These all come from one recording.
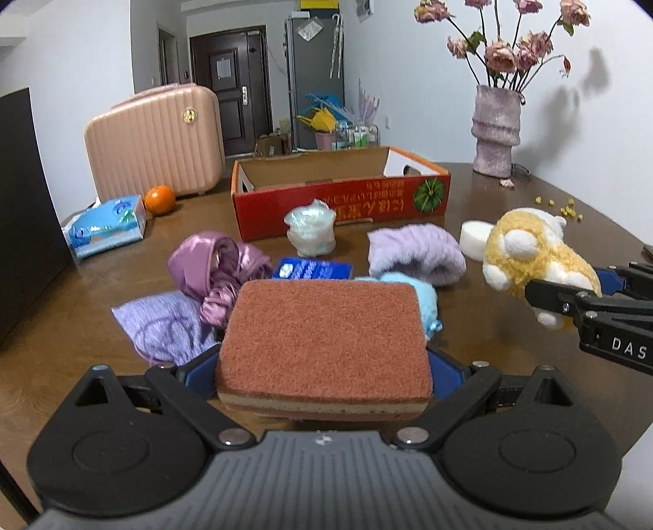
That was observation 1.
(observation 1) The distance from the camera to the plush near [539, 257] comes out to 164 mm.
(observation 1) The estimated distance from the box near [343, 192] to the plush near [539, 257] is 282 mm.
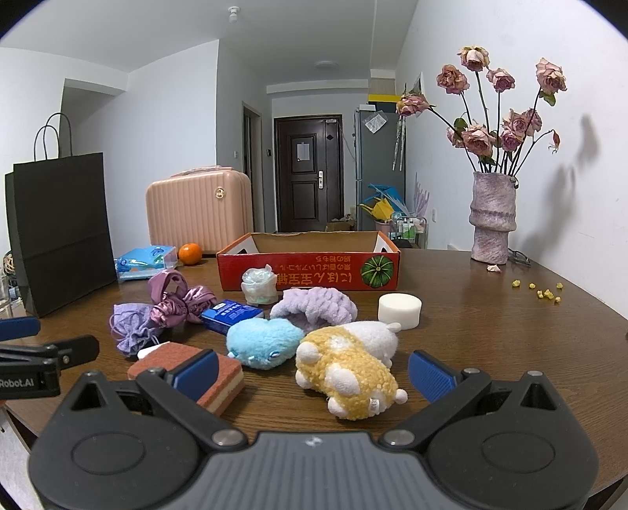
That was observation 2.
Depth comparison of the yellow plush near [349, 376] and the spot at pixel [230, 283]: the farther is the spot at pixel [230, 283].
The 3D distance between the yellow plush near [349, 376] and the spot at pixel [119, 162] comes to 3878 mm.
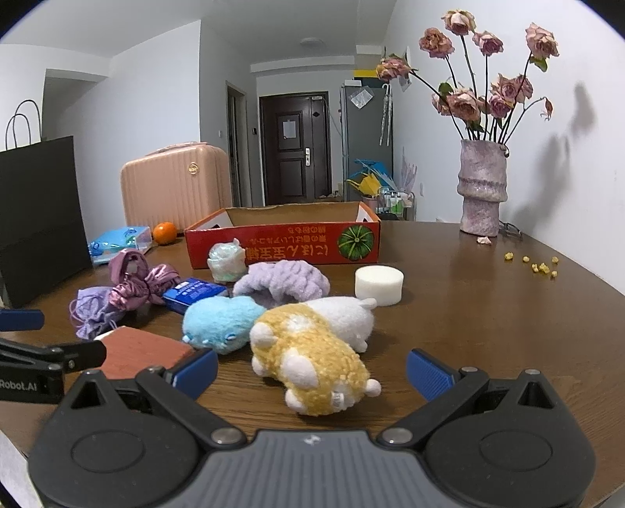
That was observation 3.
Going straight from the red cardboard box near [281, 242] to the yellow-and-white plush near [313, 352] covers 302 mm.
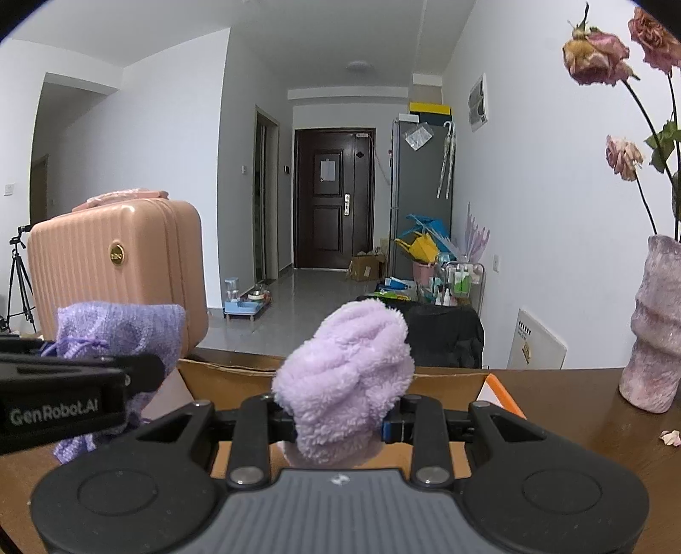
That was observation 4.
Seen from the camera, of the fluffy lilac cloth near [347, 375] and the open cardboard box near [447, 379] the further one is the open cardboard box.
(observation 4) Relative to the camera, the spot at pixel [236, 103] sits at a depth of 2383 mm.
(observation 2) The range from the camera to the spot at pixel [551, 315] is 384 mm.
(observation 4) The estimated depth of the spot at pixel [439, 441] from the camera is 71 mm.
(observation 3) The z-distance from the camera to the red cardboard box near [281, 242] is 459 mm.
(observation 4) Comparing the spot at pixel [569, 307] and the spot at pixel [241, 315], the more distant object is the spot at pixel [241, 315].
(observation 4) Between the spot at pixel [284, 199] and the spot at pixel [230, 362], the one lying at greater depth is the spot at pixel [284, 199].
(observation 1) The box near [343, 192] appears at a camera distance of 402 mm.
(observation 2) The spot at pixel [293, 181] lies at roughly 4832 mm from the camera.
